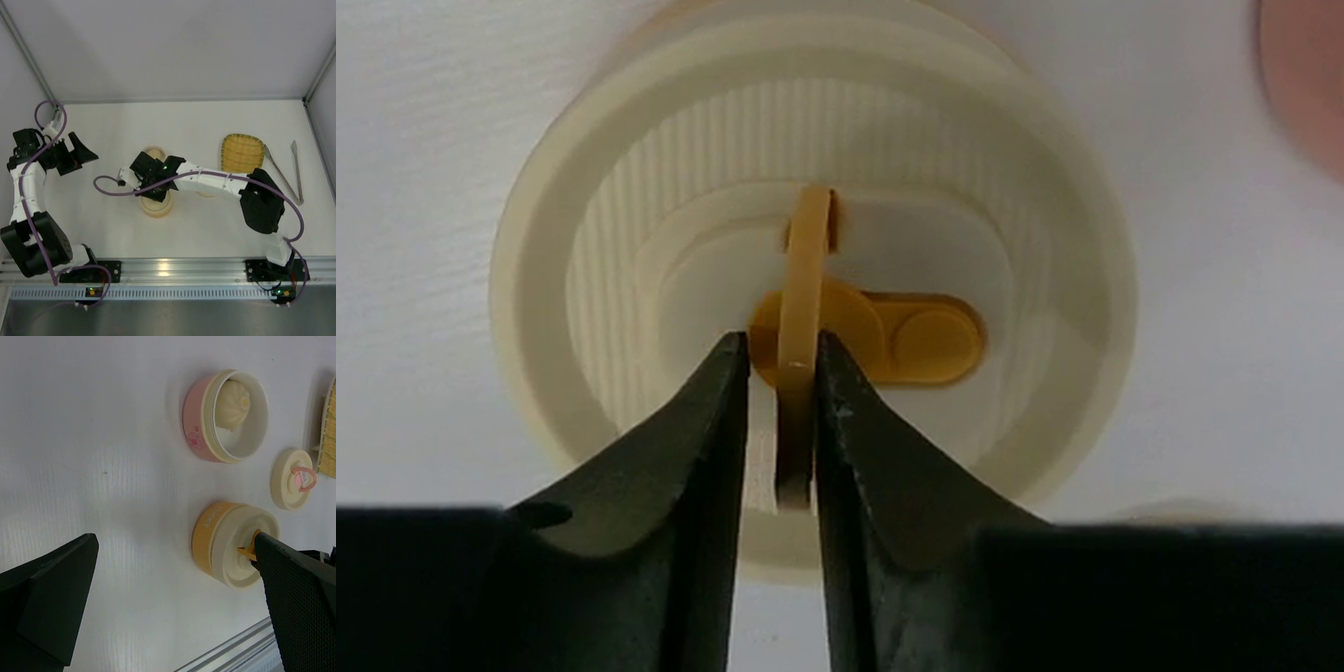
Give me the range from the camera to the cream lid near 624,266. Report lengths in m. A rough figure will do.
0.15
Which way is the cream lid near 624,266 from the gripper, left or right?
left
